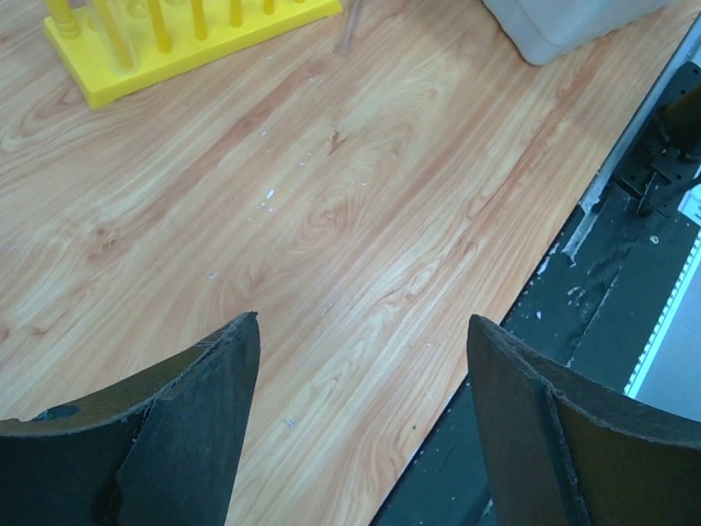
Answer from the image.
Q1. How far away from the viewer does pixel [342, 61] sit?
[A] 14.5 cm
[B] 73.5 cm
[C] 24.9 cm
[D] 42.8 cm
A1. [D]

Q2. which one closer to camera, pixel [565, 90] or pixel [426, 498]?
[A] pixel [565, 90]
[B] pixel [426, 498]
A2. [B]

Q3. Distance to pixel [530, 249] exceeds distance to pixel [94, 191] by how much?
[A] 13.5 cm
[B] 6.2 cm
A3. [B]

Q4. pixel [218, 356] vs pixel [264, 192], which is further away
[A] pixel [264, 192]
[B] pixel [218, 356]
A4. [A]

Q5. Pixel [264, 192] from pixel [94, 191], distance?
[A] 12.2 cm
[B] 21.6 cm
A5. [A]

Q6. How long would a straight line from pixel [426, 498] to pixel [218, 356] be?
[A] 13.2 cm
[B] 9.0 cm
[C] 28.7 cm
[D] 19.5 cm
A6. [C]

